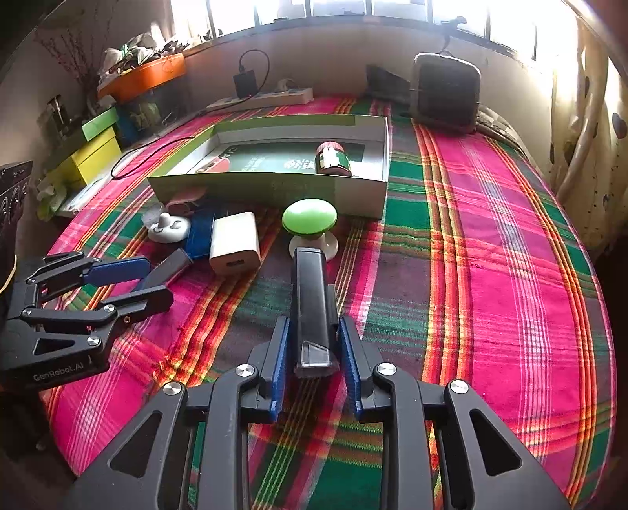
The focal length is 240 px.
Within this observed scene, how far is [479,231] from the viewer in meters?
0.165

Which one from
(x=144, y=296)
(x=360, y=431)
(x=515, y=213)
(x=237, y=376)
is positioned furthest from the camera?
(x=515, y=213)

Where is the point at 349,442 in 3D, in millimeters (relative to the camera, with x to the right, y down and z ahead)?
(17, 85, 90)

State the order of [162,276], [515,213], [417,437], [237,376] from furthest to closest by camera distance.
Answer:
[515,213] → [162,276] → [237,376] → [417,437]

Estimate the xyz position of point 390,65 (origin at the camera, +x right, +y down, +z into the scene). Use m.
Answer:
(0.173, -0.442, 0.383)

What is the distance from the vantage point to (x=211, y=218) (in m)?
0.178

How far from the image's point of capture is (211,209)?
187mm

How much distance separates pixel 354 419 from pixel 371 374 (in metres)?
0.045

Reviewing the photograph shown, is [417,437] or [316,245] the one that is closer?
[417,437]

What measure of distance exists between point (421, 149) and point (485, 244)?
0.544 ft

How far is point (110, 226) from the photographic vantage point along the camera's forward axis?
22.5cm

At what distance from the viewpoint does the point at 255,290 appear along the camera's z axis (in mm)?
150

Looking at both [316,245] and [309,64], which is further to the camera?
[309,64]

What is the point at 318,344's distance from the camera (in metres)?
0.102

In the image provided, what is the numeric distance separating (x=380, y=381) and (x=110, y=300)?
0.483 ft

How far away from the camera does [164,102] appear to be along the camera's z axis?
1.544 feet

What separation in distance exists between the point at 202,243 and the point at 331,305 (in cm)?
10.6

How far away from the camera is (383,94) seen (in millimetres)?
426

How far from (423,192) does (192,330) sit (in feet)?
0.716

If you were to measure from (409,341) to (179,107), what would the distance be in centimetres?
80.0

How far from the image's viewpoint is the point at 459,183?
0.691ft

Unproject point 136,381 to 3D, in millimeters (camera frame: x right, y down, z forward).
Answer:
(-114, 76, 111)

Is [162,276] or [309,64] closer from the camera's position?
[162,276]
